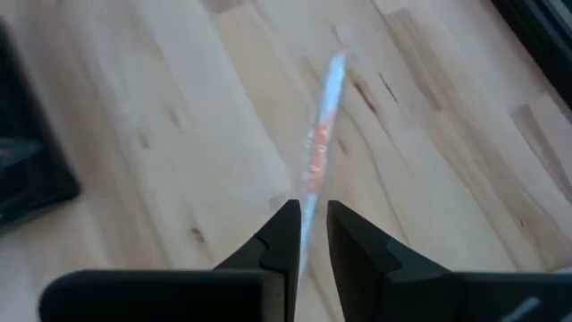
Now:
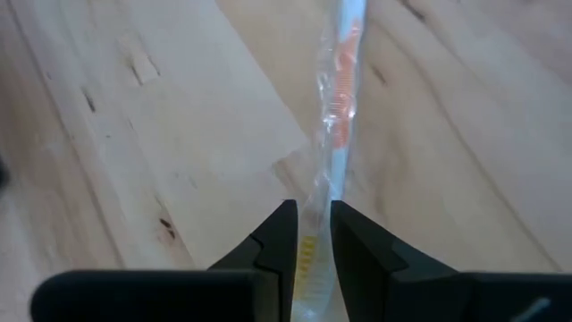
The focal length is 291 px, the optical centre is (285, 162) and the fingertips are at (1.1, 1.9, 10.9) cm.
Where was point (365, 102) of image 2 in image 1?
[332, 163]
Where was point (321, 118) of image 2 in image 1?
[303, 170]
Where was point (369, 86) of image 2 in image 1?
[335, 153]
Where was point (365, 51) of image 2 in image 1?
[336, 128]
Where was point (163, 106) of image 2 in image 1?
[196, 149]
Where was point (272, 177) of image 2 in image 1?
[268, 208]
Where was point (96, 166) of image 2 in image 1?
[147, 186]
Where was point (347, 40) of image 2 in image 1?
[325, 119]
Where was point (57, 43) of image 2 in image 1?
[117, 91]
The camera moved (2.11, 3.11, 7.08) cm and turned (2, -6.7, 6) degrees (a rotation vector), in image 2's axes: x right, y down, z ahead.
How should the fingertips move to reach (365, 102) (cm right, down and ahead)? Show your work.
Same point in image 1: (332, 163)
Lens distortion: small
Corrected for the turn = (332, 163) rotated by (-2, 6.7, -6) degrees = (368, 166)
Shift in y = 166 - 102 = 64 px
Pixels from centre = 166 - 162 = 4 px
Depth = (focal length * move down - pixels from centre * move ahead) / shift = (291 * 3.11 - 4 * 7.08) / 64 = (905.01 - 28.32) / 64 = 876.69 / 64 = 13.7 cm
Right of the camera = (x - centre x) * depth / focal length = (365 - 285) * 13.7 / 291 = 3.8 cm
Down from the camera = (y - centre y) * depth / focal length = (102 - 162) * 13.7 / 291 = -2.8 cm
Offset = (right, down, depth) - fingertips = (3.8, -2.8, 13.7) - (1.1, 1.9, 10.9) = (2.7, -4.7, 2.8) cm
Is that point where the fingertips would close? no
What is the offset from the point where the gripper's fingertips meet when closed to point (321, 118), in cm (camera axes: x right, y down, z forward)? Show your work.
Same point in image 1: (303, 170)
Lens distortion: small
Corrected for the turn = (303, 170) rotated by (-2, 6.7, -6) degrees = (339, 177)
Shift in y = 177 - 118 = 59 px
Pixels from centre = 177 - 162 = 15 px
Depth = (focal length * move down - pixels from centre * move ahead) / shift = (291 * 3.11 - 15 * 7.08) / 59 = (905.01 - 106.2) / 59 = 798.81 / 59 = 13.5 cm
Right of the camera = (x - centre x) * depth / focal length = (321 - 285) * 13.5 / 291 = 1.7 cm
Down from the camera = (y - centre y) * depth / focal length = (118 - 162) * 13.5 / 291 = -2.0 cm
Offset = (right, down, depth) - fingertips = (1.7, -2.0, 13.5) - (1.1, 1.9, 10.9) = (0.6, -3.9, 2.6) cm
Is that point where the fingertips would close? no
